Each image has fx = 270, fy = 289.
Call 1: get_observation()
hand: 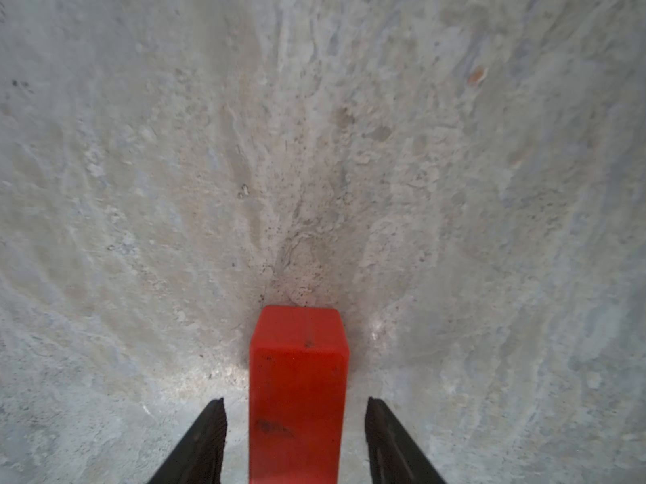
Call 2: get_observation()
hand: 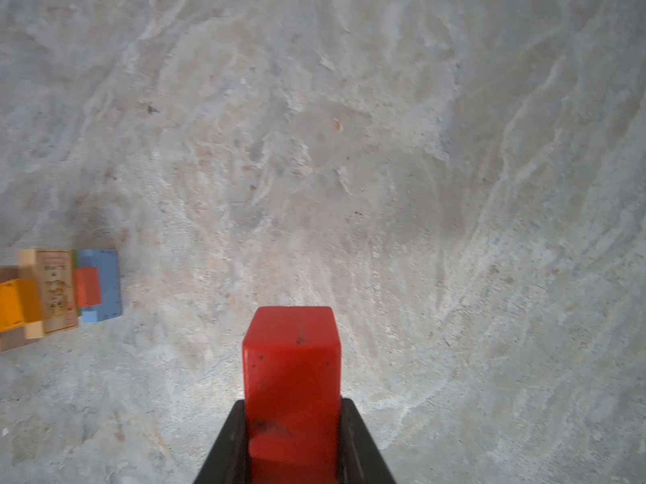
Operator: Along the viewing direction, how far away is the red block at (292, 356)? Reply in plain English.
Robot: About 3.0 inches.
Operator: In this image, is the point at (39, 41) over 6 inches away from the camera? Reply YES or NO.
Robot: YES
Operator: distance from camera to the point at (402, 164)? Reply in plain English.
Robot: I'd estimate 9.3 inches.
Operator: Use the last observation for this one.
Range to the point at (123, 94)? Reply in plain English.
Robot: About 9.9 inches.
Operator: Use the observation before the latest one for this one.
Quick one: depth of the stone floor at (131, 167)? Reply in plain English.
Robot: I'd say 3.7 inches.
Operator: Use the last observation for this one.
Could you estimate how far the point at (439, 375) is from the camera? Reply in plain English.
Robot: 8.9 inches from the camera.
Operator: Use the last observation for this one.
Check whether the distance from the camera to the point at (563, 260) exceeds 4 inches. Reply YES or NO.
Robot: YES
